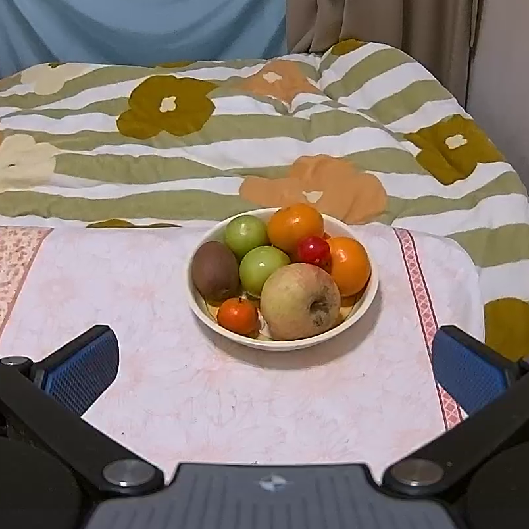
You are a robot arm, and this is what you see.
Operator: Which horizontal direction in the image must a gripper holding the small red fruit near (313, 250) go to deliver it to the brown kiwi near (214, 268), right or left?
Robot: left
Operator: An arrow drawn on the photo from the brown kiwi near (214, 268) to the small red fruit near (313, 250) points which way horizontally, left or right?
Robot: right
